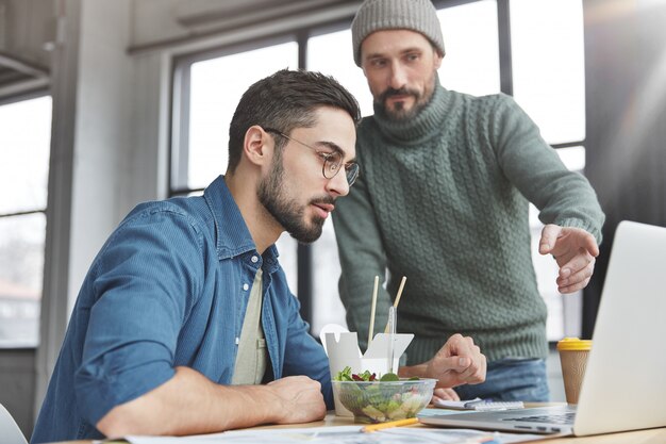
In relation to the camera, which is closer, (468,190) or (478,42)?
(468,190)

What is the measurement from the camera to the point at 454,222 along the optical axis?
1.85 meters

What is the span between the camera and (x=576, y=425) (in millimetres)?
857

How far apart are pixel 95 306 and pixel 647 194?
2.41 meters

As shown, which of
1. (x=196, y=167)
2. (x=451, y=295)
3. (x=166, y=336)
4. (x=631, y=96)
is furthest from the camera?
(x=196, y=167)

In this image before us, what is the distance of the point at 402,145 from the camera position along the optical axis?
1.93 meters

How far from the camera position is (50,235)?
428 centimetres

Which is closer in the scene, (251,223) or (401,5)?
(251,223)

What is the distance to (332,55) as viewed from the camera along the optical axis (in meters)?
3.96

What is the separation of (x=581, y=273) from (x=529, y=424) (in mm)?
364

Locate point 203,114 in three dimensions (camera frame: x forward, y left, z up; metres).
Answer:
(4.41, 0.79, 0.66)

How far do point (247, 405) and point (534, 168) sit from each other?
3.29 feet

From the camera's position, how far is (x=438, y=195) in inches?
73.5

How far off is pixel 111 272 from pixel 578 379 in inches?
33.4

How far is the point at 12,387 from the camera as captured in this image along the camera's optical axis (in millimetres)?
4484

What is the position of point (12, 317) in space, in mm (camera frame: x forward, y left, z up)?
(4656, 2077, -620)

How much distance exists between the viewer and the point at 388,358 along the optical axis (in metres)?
1.20

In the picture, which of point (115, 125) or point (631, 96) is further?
point (115, 125)

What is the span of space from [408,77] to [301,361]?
2.61 feet

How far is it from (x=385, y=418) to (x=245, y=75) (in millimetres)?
3513

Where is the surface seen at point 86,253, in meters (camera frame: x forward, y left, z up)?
(4.30, 1.47, -0.19)

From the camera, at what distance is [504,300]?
72.1 inches

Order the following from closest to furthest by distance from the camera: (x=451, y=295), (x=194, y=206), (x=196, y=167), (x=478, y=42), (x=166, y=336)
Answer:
(x=166, y=336) → (x=194, y=206) → (x=451, y=295) → (x=478, y=42) → (x=196, y=167)
